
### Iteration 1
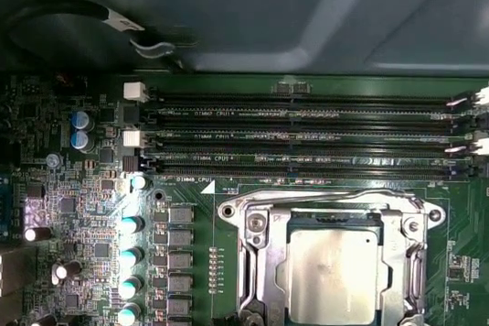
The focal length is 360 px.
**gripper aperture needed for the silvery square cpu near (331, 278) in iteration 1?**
Roughly 1.6 inches


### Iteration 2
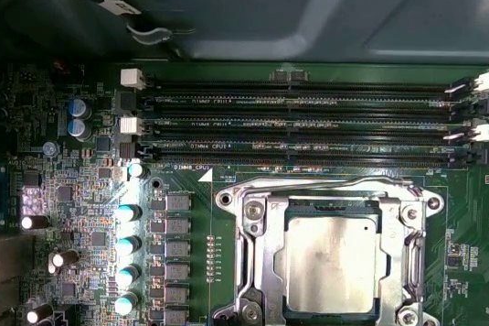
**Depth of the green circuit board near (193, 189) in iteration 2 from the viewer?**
Roughly 6.6 inches

